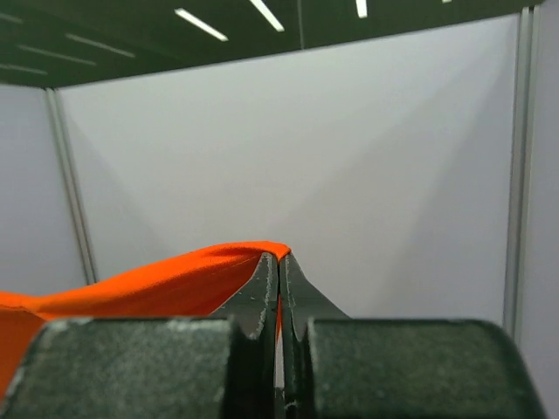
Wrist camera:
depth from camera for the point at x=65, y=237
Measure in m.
1.05 m

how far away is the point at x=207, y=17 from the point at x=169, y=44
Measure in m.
0.41 m

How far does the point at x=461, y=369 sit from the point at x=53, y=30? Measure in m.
3.37 m

